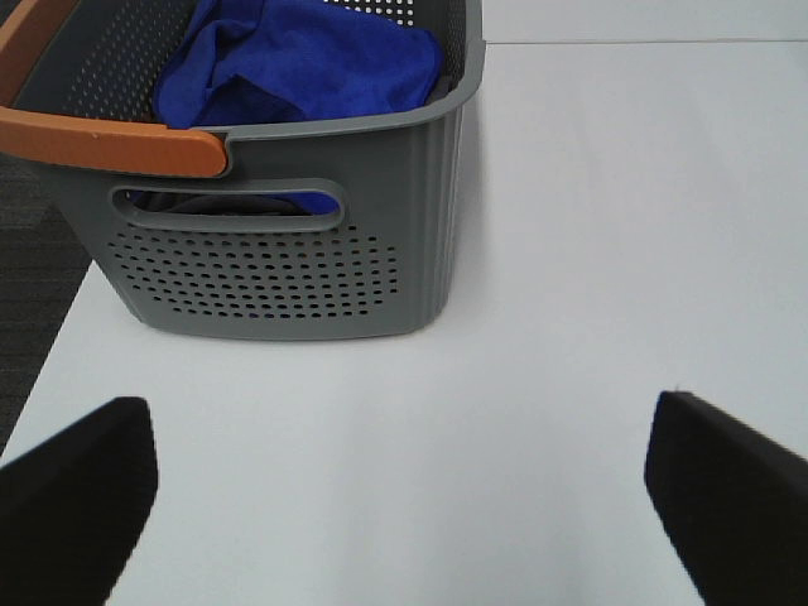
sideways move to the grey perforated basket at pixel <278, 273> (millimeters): left: 69
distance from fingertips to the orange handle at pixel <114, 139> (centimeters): 22.9
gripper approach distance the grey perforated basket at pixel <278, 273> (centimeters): 24.5
